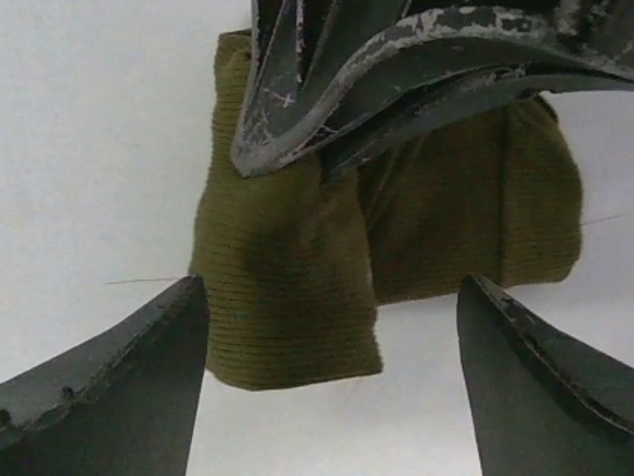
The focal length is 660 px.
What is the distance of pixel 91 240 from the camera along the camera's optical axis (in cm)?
19.8

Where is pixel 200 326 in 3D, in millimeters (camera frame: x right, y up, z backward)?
(-24, -18, -141)

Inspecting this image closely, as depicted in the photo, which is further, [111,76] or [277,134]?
[111,76]

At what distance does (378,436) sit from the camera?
23.4 centimetres

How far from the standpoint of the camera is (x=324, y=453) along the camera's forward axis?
22.9 cm

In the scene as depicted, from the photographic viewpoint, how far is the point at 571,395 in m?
0.08

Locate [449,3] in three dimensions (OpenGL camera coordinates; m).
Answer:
(0.020, 0.036, -0.099)

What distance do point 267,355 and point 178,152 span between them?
0.07 metres

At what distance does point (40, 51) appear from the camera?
18.7 centimetres

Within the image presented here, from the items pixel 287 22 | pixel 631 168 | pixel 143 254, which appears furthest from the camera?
pixel 631 168

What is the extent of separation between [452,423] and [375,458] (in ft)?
0.10

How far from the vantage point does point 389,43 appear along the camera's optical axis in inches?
3.94

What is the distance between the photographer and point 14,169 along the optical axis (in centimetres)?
18.9

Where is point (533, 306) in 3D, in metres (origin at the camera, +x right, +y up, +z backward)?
(0.081, -0.026, -0.246)

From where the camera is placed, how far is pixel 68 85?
0.19 metres

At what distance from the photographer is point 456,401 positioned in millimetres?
242

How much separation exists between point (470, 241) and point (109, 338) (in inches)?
5.56

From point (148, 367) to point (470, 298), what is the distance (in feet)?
0.22

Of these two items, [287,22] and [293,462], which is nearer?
[287,22]

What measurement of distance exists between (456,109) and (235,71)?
7.9cm

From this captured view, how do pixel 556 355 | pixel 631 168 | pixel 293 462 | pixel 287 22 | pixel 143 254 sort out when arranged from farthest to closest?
pixel 631 168
pixel 293 462
pixel 143 254
pixel 287 22
pixel 556 355
